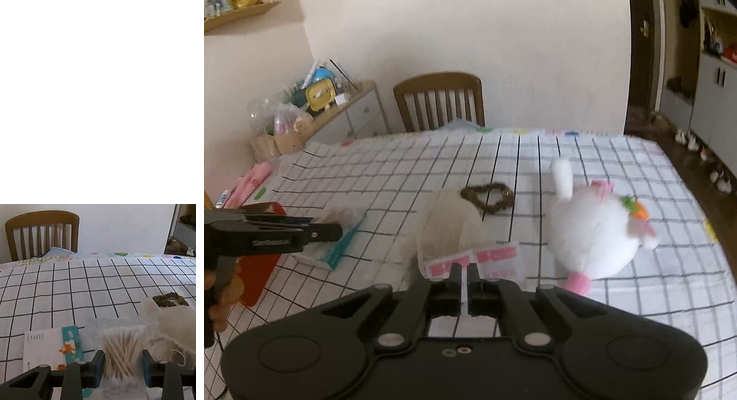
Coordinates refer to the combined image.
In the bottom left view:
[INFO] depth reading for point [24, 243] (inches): 38.4
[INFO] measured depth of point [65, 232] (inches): 36.7
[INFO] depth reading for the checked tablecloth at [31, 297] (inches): 13.3
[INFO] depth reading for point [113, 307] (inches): 12.7
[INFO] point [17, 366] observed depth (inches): 8.7
